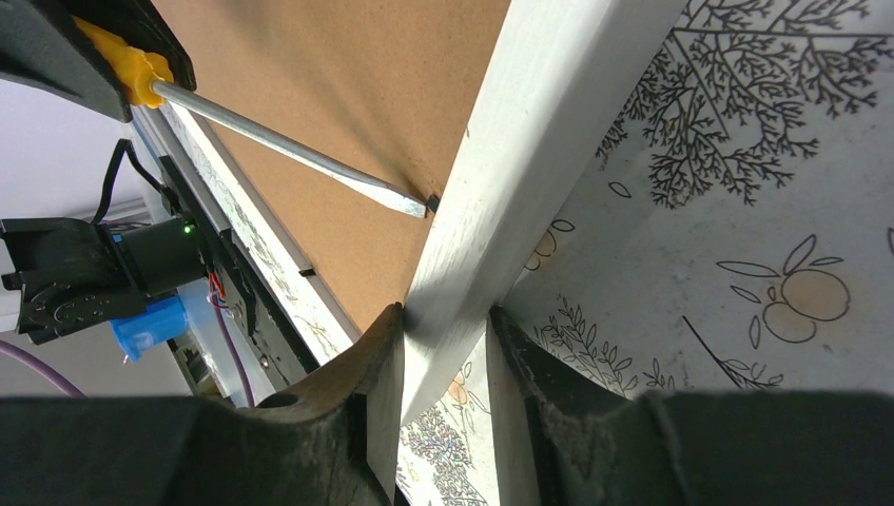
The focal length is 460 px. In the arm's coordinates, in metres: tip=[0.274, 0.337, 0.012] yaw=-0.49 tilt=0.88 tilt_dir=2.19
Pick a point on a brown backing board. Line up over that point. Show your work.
Brown backing board: pixel (355, 74)
Where the gripper would land: (475, 298)
Gap right in the picture ≈ -0.026 m
Gap up in the picture ≈ 0.072 m
Picture right, in the arm's axes = (cos(yaw), sin(yaw)) = (cos(-0.49), sin(-0.49)) = (0.882, -0.471)
Picture up, in the arm's axes = (-sin(yaw), cos(yaw)) = (0.471, 0.882)
Move = gap right * picture right + gap up * picture up = -0.026 * (0.882, -0.471) + 0.072 * (0.471, 0.882) = (0.011, 0.076) m
New position = tip + move = (0.274, 0.337) + (0.011, 0.076) = (0.285, 0.413) m
Length of the move = sqrt(0.011^2 + 0.076^2) = 0.077 m
Lined up before moving (within 0.02 m)? 0.077 >= 0.02, so no
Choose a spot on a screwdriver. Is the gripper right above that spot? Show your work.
Screwdriver: pixel (140, 69)
Where the gripper would land: (475, 298)
Gap right in the picture ≈ -0.078 m
Gap up in the picture ≈ 0.073 m
Picture right, in the arm's axes = (cos(yaw), sin(yaw)) = (cos(-0.49), sin(-0.49)) = (0.882, -0.471)
Picture up, in the arm's axes = (-sin(yaw), cos(yaw)) = (0.471, 0.882)
Move = gap right * picture right + gap up * picture up = -0.078 * (0.882, -0.471) + 0.073 * (0.471, 0.882) = (-0.034, 0.101) m
New position = tip + move = (0.274, 0.337) + (-0.034, 0.101) = (0.240, 0.438) m
Length of the move = sqrt((-0.034)^2 + 0.101^2) = 0.107 m
Lined up (within 0.02 m)? 0.107 >= 0.02, so no
